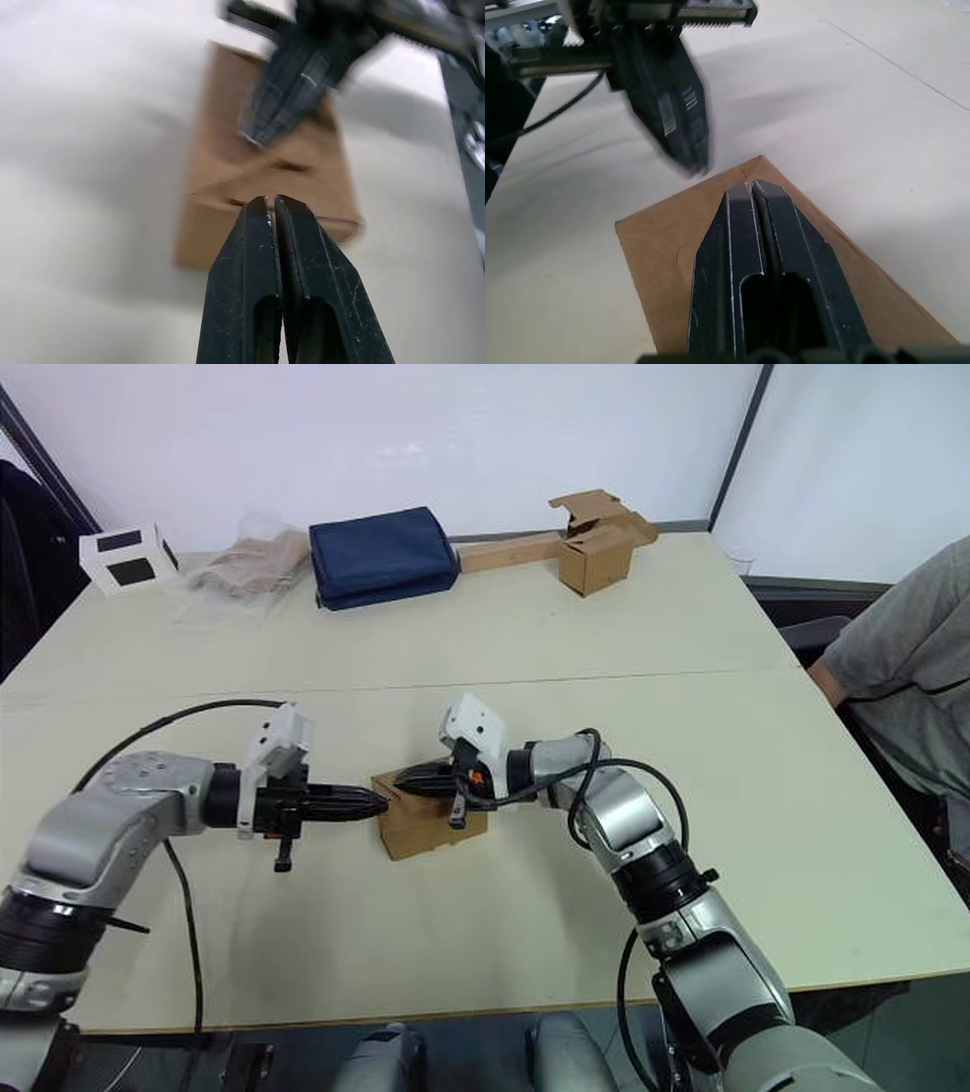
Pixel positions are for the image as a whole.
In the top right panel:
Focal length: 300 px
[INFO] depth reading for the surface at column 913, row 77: 261 mm
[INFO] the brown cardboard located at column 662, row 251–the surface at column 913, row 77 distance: 271 mm
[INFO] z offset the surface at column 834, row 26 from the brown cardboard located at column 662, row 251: 253 mm
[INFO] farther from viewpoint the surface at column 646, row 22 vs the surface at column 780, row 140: the surface at column 780, row 140
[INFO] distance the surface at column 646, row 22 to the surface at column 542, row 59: 49 mm
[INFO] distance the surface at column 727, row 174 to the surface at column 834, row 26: 317 mm
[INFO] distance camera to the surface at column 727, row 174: 132 mm
